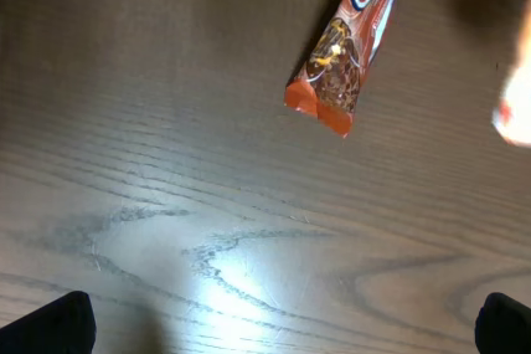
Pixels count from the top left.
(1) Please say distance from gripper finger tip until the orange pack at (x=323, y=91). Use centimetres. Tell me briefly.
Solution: 18 cm in a straight line.
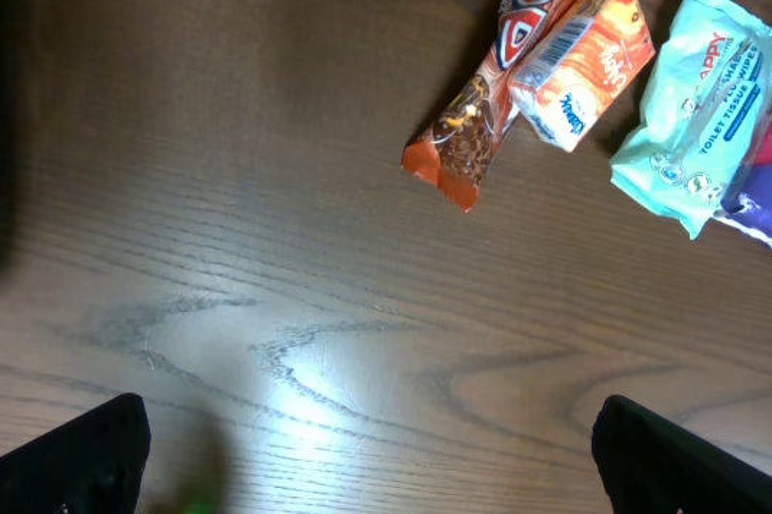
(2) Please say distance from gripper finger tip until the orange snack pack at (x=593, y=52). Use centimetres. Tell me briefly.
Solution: 23 cm in a straight line.
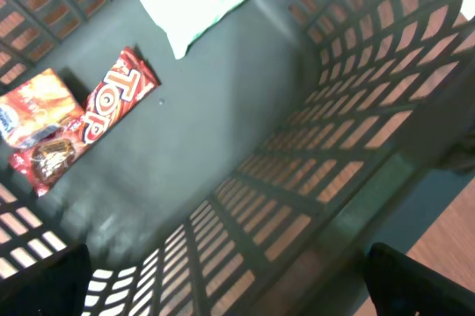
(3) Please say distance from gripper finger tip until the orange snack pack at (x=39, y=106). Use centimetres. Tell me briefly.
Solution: 23 cm in a straight line.
